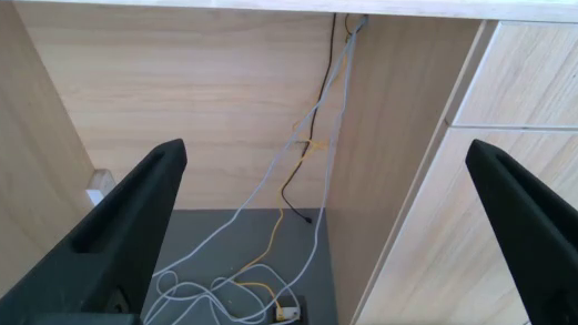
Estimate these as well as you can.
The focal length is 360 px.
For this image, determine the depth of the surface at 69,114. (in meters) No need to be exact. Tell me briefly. The camera sees the surface at 69,114 at a depth of 1.01 metres.
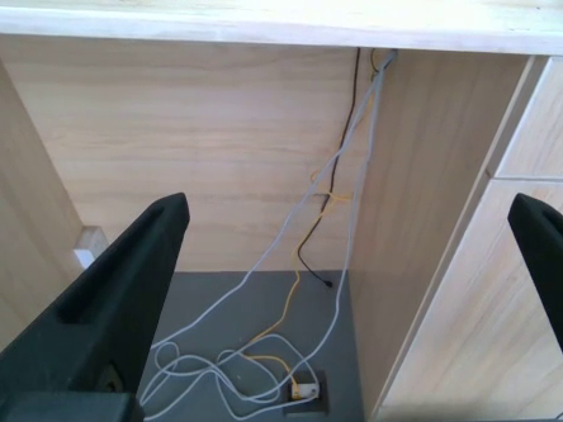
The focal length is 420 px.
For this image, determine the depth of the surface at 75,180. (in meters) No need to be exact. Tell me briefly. The camera sees the surface at 75,180 at a depth of 1.08 metres.
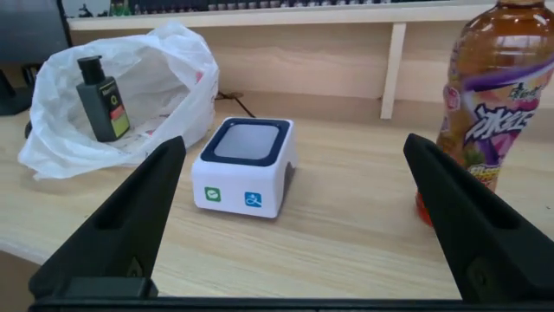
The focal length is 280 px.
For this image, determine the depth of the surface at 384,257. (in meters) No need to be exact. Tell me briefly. The camera sees the surface at 384,257 at a depth of 0.26 metres.
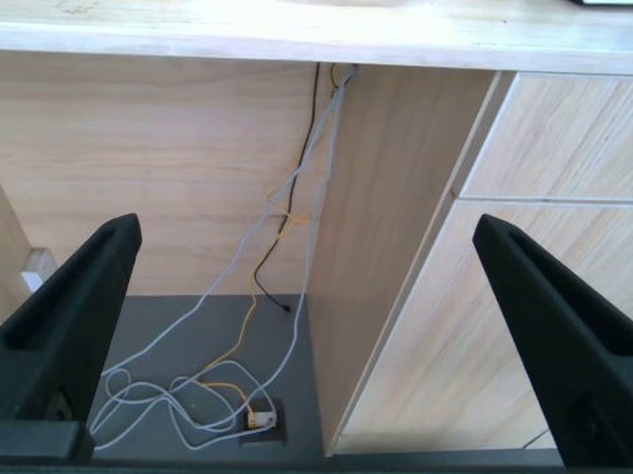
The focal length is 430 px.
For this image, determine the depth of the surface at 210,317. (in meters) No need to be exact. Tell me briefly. The camera sees the surface at 210,317 at a depth of 1.21 metres.
